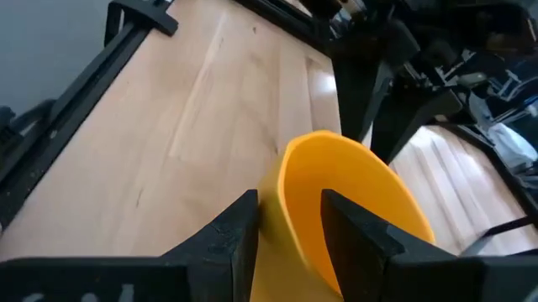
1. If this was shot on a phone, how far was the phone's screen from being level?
49 degrees
